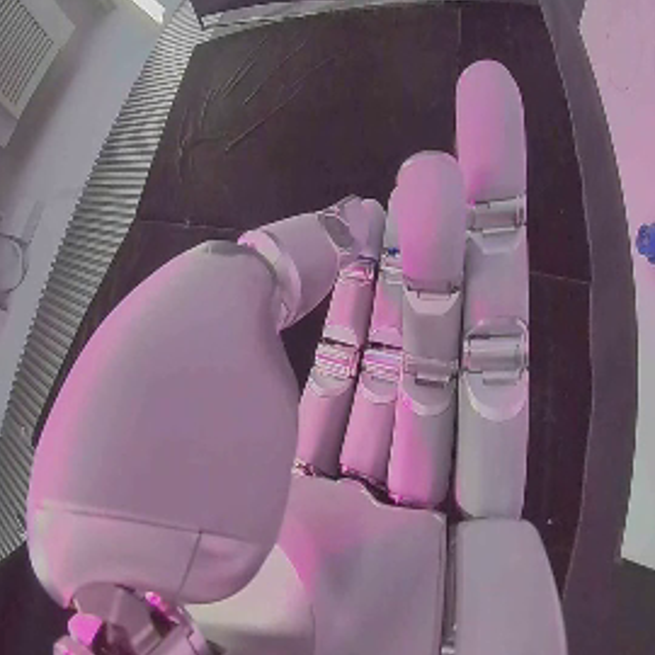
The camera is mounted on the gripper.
Input: Depth estimate for the point at (x=204, y=156), please.
Output: Estimated at 38.9 inches.
Input: What distance separates the point at (x=285, y=78) from the camera?
Output: 38.4 inches from the camera.
Input: What distance is the point at (x=559, y=197) from the camera at?
Output: Somewhere near 28.3 inches.
Input: Is the point at (x=340, y=115) further back in the scene than the point at (x=238, y=10)?
Output: No
Input: What's the z-distance of the point at (x=8, y=391) from the camera?
Output: About 40.1 inches.
